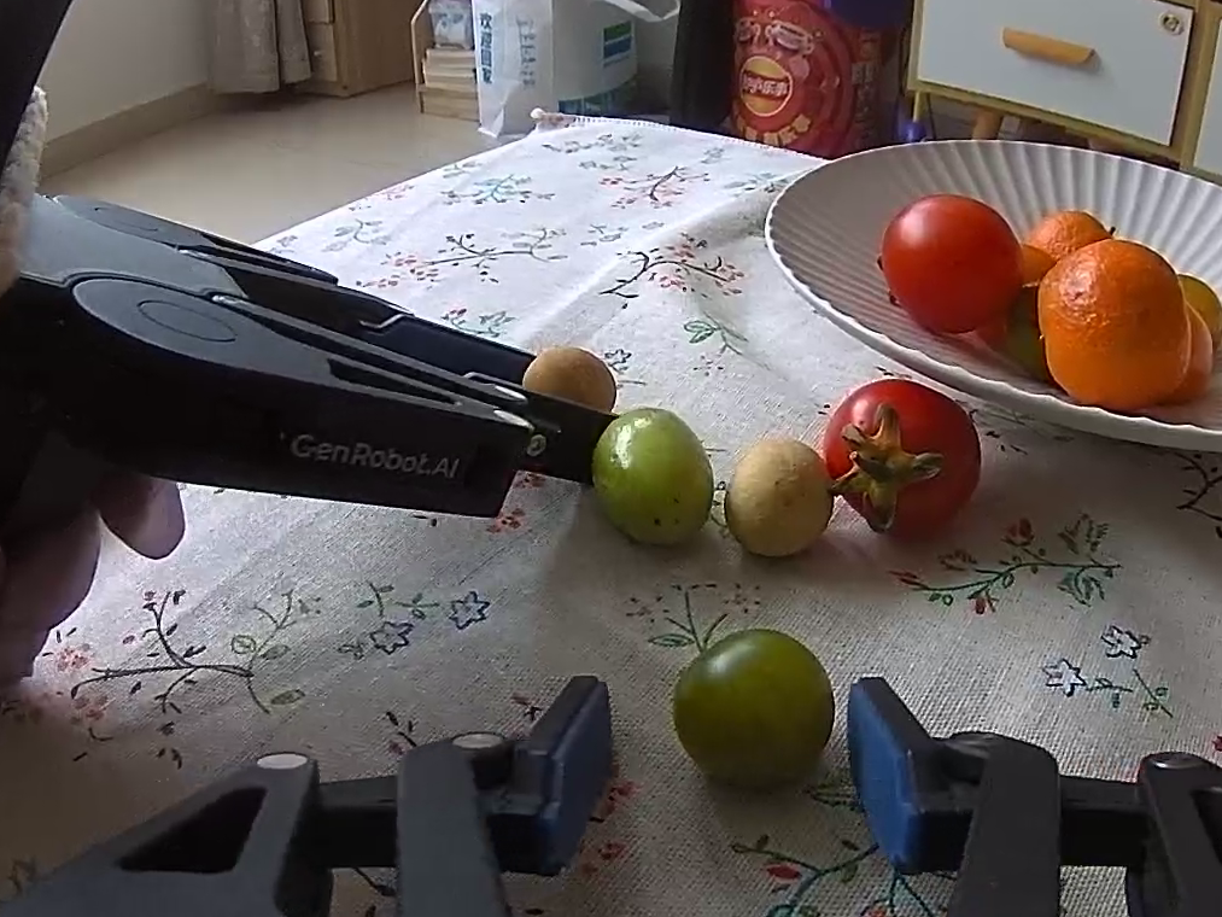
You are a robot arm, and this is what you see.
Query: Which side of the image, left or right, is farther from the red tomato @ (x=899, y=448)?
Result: left
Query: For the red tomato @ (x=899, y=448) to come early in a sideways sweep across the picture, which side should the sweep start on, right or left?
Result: right
